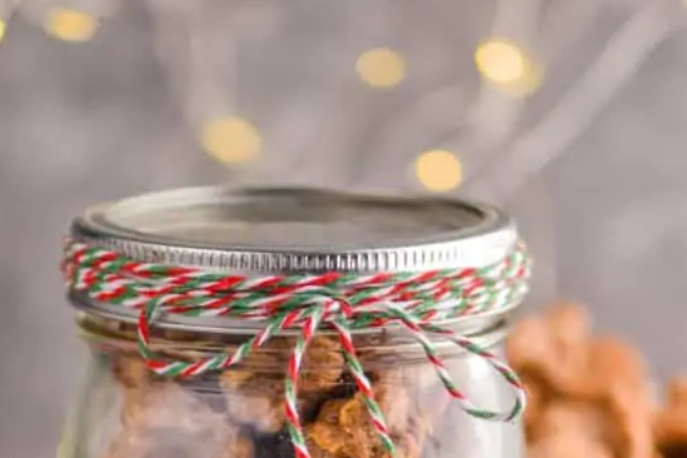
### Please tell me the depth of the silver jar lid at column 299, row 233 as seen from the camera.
0.603 m

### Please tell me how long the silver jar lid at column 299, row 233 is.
0.087 m

